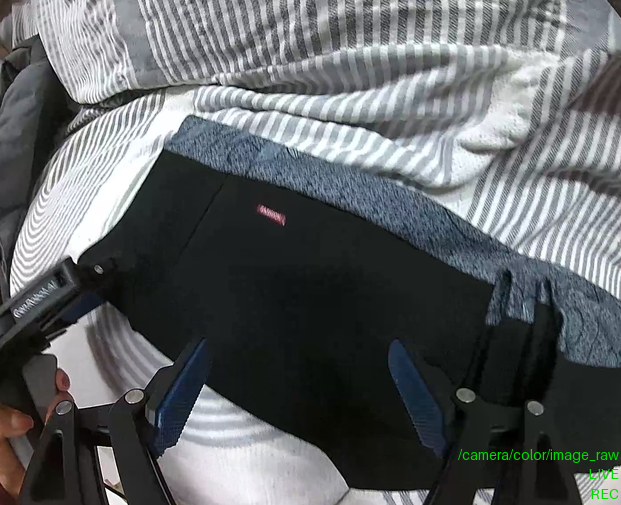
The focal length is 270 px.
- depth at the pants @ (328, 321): 18 centimetres
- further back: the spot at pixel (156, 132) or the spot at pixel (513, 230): the spot at pixel (156, 132)
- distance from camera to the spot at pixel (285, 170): 19 centimetres
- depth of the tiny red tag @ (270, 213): 19 centimetres
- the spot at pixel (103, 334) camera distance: 21 centimetres
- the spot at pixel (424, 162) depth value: 21 centimetres
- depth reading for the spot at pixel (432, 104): 19 centimetres
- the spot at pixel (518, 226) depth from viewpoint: 19 centimetres
